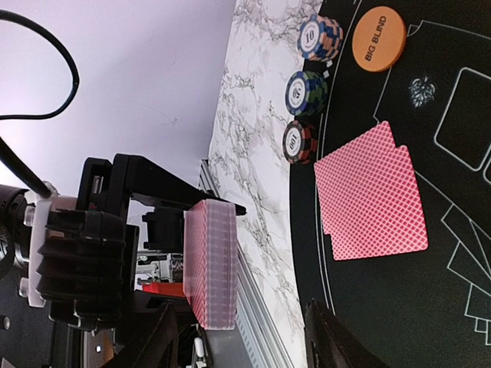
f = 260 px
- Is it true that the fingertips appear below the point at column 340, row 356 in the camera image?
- No.
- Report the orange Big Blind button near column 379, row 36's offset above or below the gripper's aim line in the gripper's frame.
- 0.114 metres up.
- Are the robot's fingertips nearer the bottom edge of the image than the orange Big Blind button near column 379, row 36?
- Yes.
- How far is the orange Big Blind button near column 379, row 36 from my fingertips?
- 0.184 metres.
